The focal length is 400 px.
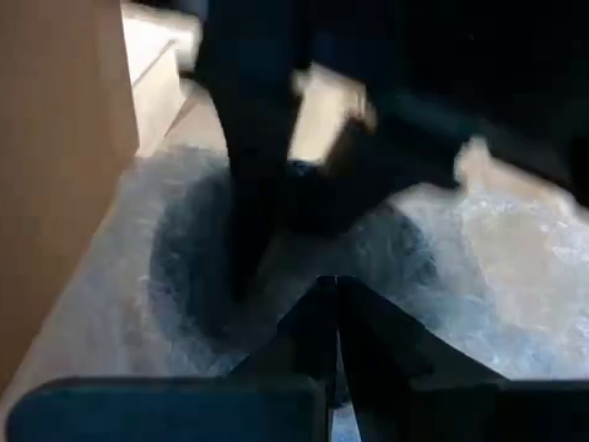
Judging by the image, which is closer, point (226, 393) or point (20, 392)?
point (226, 393)

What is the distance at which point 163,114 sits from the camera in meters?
0.302

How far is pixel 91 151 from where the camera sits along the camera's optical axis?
19.9 centimetres

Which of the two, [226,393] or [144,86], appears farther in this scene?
[144,86]

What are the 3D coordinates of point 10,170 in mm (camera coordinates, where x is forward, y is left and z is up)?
(144, 103, 18)

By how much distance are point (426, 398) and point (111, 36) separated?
0.712 feet

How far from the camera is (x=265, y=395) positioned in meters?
0.034

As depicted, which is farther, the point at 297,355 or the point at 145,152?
the point at 145,152

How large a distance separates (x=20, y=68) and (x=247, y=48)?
0.096 m

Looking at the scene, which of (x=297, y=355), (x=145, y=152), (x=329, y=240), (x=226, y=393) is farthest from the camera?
(x=145, y=152)

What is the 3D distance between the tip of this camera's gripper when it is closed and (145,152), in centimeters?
20.7

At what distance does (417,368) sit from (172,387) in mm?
39

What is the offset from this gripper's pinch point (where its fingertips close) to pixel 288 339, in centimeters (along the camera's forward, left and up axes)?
(-4.0, 1.3, 0.0)

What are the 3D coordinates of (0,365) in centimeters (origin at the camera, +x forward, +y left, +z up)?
(15.9, 11.8, -5.8)

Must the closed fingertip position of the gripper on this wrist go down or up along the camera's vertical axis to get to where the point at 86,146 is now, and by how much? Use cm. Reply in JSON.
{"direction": "up", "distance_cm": 5.6}

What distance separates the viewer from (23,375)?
0.550 feet

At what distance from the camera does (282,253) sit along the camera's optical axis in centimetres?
14.9

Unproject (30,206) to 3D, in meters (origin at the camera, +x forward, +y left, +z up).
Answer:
(0.159, 0.106, 0.006)

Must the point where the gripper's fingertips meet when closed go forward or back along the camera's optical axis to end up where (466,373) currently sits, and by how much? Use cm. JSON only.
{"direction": "back", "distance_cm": 5.2}

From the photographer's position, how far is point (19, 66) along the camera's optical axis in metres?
0.139

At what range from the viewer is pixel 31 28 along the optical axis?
142mm

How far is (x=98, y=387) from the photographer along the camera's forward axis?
0.034 m

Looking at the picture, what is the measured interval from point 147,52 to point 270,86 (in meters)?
0.303

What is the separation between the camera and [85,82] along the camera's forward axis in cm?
18.2

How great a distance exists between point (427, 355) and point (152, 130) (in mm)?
270

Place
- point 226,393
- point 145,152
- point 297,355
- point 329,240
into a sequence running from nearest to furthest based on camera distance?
point 226,393 → point 297,355 → point 329,240 → point 145,152

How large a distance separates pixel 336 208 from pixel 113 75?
0.154 metres
